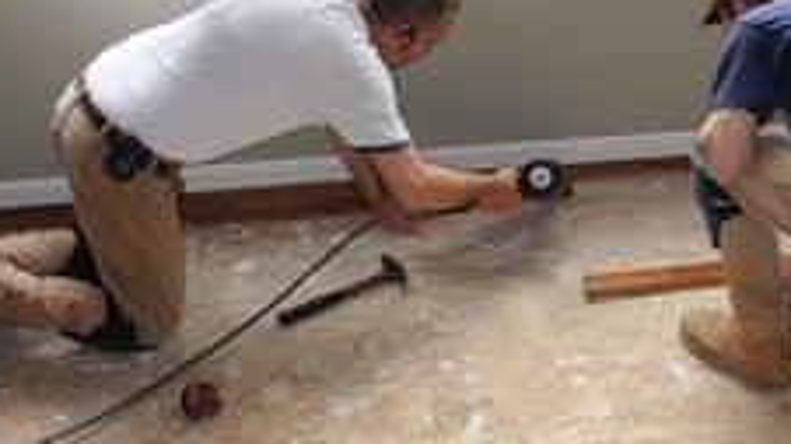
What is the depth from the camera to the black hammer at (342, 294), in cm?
483.2
